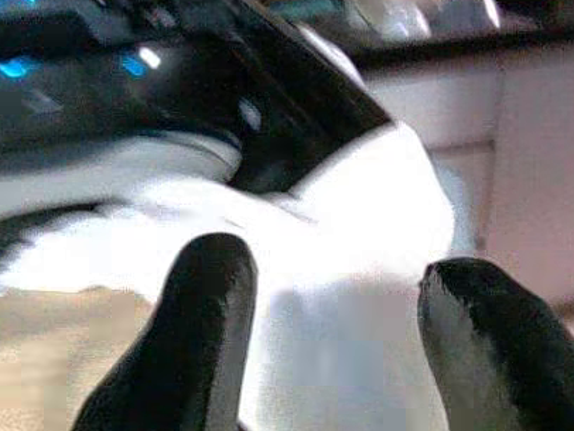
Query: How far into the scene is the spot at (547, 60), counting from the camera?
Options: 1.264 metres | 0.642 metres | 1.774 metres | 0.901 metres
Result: 0.901 metres
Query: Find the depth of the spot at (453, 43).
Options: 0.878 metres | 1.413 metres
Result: 0.878 metres
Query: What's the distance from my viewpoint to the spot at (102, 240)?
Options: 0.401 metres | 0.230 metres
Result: 0.230 metres
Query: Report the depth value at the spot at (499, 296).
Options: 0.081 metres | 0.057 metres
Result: 0.081 metres
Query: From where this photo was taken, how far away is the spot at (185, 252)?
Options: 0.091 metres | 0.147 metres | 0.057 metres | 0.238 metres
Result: 0.091 metres
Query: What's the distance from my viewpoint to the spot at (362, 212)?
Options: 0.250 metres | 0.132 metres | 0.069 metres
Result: 0.250 metres
